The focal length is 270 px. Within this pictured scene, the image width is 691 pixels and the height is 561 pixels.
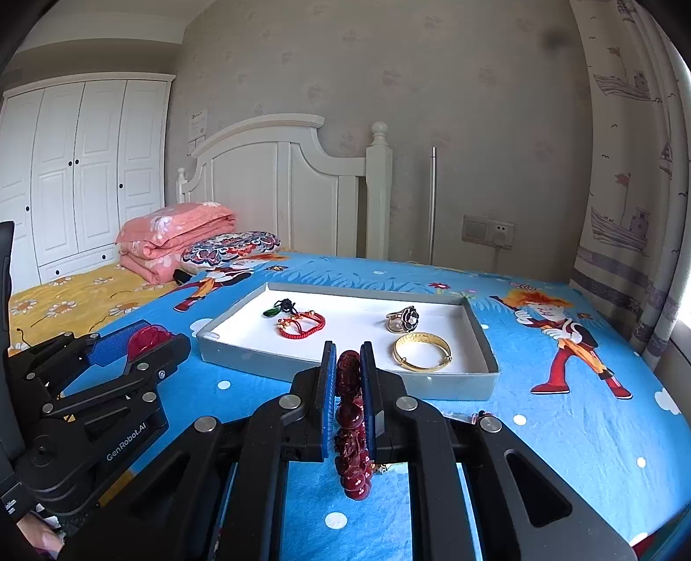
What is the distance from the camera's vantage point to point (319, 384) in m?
0.082

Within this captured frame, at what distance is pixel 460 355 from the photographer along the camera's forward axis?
0.269m

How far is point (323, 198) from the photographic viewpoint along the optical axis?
103.4 cm

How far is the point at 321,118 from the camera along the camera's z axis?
95.2 cm

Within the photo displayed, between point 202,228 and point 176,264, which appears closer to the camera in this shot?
point 176,264

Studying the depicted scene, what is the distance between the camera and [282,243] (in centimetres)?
120.5

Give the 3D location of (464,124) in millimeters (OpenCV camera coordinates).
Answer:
(397, -525, 735)

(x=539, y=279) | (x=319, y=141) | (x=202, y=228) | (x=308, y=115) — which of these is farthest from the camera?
(x=202, y=228)

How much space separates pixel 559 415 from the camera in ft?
0.544

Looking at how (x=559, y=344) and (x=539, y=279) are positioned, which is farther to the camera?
(x=539, y=279)

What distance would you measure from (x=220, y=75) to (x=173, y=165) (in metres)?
0.863

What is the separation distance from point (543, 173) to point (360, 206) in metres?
0.672

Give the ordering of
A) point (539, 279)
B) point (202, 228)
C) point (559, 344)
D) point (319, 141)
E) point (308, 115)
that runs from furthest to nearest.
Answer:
point (202, 228)
point (319, 141)
point (308, 115)
point (539, 279)
point (559, 344)

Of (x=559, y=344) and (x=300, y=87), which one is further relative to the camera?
(x=300, y=87)

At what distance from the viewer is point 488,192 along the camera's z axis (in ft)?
2.516

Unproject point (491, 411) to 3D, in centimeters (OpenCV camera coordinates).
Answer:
(12.7, 11.3, 19.1)

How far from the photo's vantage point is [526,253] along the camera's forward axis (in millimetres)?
749

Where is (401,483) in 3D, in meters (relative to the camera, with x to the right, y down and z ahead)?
(0.037, 0.132, 0.138)

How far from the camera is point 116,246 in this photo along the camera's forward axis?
1535mm

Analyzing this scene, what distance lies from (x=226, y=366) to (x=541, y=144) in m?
0.987

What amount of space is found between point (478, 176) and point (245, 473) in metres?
0.938

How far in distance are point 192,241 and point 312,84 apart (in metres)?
0.901

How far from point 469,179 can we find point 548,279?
43.1cm
